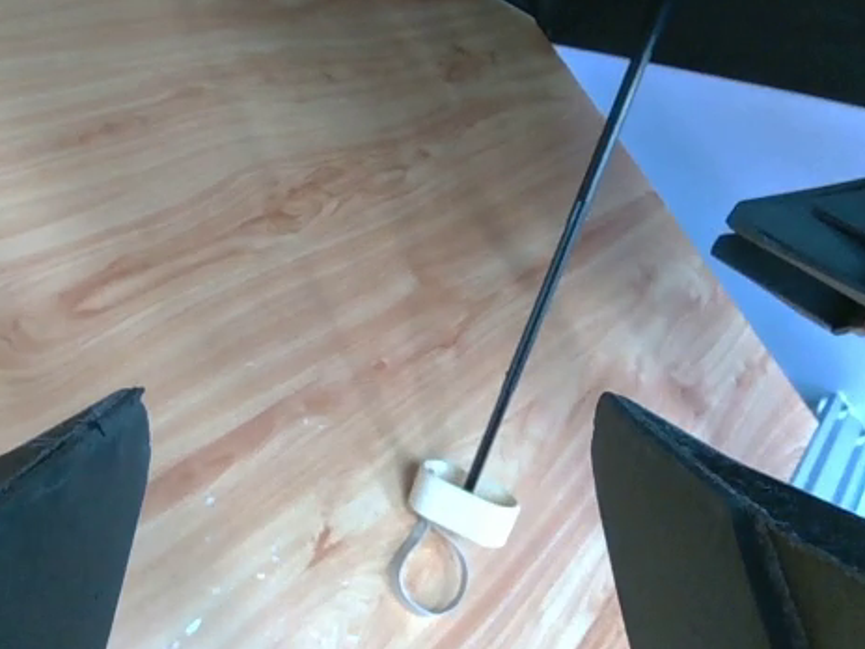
How far must I translate sideways so my jaws align with the pale closing strap seen at (463,515)? [millimetres] Leave out the unit. Use signs: + is right.
46

